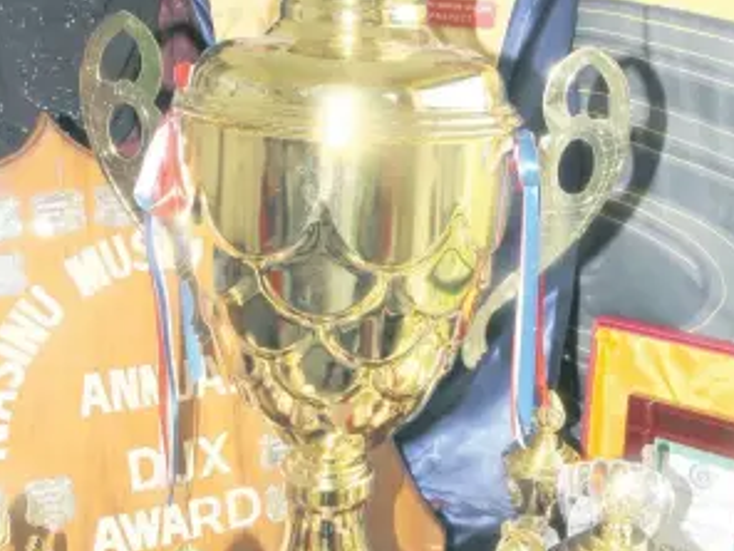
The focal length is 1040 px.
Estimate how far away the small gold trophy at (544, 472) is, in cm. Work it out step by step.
Edge pixels: (554, 391), (522, 519)
Physical span ≈ 12.2 cm
Span in the image = √((554 - 522)² + (519 - 391)²) = 132 px
Distance = focal length · physical span / span in the image = 1040 · 12.2 / 132 = 96.1 cm
